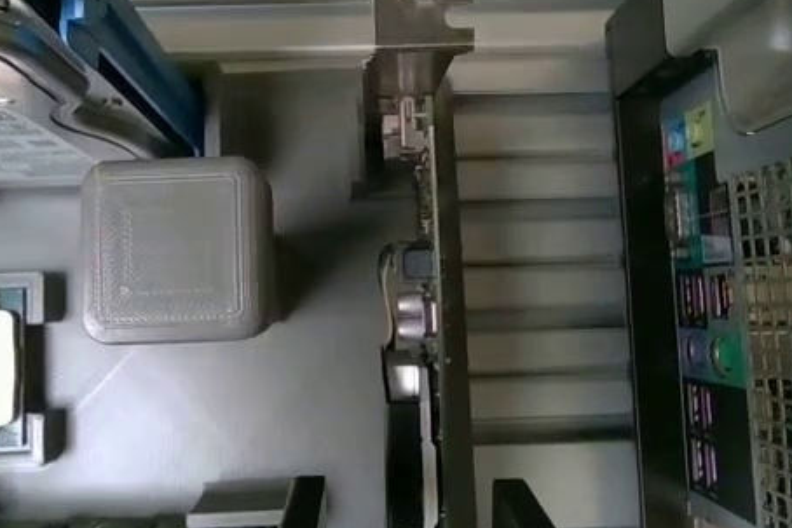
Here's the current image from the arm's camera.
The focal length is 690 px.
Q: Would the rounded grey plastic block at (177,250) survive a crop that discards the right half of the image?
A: yes
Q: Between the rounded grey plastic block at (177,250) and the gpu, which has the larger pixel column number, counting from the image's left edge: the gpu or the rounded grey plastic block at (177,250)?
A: the gpu
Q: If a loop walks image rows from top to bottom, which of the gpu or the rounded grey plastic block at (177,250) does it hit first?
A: the rounded grey plastic block
